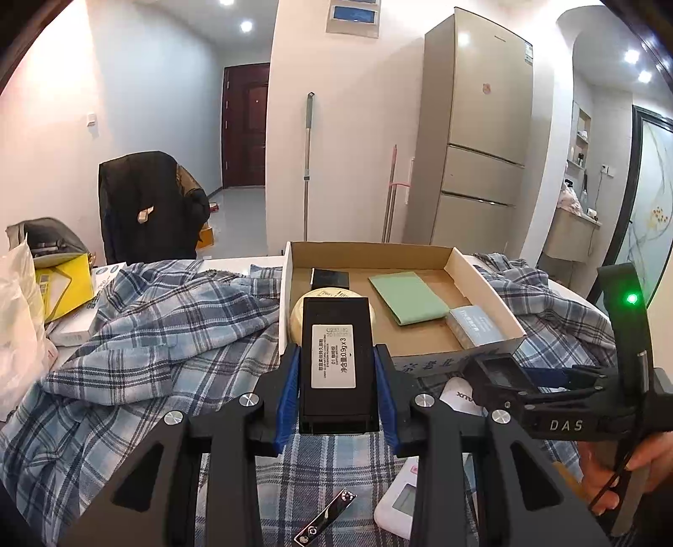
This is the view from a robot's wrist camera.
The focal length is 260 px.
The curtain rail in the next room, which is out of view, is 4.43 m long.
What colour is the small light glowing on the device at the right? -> Bright green
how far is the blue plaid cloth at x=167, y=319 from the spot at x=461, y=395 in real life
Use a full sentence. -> The actual distance between the spot at x=461, y=395 and the blue plaid cloth at x=167, y=319 is close to 10.9 inches.
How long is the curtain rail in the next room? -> 4.43 m
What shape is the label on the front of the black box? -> The label is an upright rectangle.
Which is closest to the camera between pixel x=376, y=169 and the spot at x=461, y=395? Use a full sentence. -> Checking pixel x=376, y=169 against the spot at x=461, y=395, the one with less depth is the spot at x=461, y=395.
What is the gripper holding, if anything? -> A black box with a white label
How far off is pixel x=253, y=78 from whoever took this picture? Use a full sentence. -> The camera is separated from pixel x=253, y=78 by 114.9 inches.
